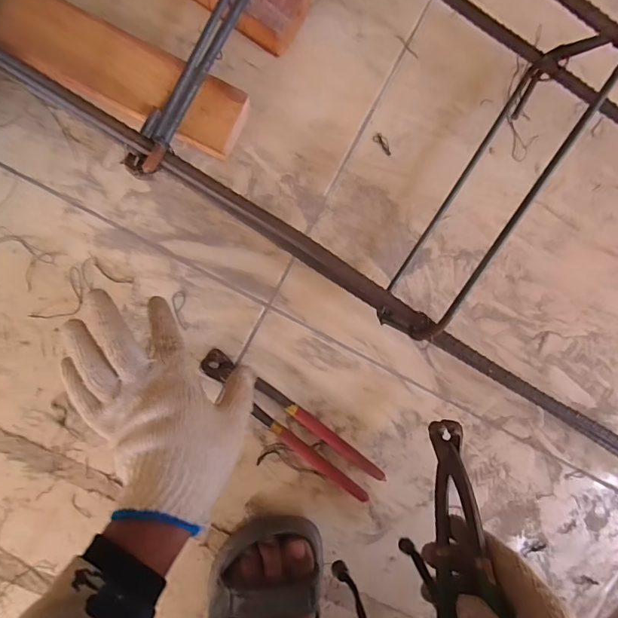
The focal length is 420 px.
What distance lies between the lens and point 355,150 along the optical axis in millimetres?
434

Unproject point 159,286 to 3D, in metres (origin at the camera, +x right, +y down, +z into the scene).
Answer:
(-0.152, -0.023, 0.423)

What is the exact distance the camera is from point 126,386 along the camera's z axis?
334 millimetres

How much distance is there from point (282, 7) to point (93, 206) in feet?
0.850

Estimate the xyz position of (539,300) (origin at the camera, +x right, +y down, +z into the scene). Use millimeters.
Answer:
(250, -9, 463)

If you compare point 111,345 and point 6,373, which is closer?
point 111,345

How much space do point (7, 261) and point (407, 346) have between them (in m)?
0.412

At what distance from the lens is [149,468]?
0.310 m

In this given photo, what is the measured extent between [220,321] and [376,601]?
13.93 inches

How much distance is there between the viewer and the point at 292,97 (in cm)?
42.8

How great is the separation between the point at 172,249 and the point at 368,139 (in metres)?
0.229

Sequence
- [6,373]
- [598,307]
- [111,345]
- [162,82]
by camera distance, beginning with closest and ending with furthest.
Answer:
[111,345] → [162,82] → [6,373] → [598,307]

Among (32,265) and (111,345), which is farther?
(32,265)

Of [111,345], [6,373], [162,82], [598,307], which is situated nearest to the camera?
[111,345]

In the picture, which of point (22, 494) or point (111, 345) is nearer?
point (111, 345)

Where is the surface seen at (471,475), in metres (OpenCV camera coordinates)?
(0.179, 0.184, 0.468)

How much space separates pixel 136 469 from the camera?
31.5cm

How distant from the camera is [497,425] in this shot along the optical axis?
1.534 ft

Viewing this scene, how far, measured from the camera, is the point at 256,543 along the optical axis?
0.424m

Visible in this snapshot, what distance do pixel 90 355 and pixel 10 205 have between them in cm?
19.1

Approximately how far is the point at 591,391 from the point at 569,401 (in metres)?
0.027

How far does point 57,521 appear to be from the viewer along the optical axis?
432 millimetres

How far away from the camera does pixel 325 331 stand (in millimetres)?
442
